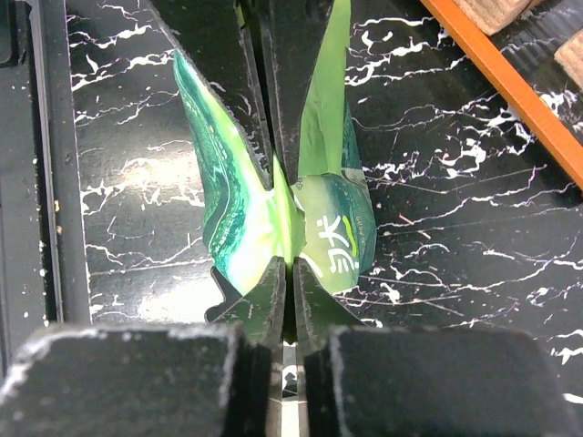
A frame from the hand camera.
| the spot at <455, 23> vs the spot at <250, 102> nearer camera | The spot at <250, 102> |
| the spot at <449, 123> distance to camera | 13 inches |
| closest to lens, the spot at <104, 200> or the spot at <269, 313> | The spot at <269, 313> |
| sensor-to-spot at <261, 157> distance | 5 inches |
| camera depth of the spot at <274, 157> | 5 inches |
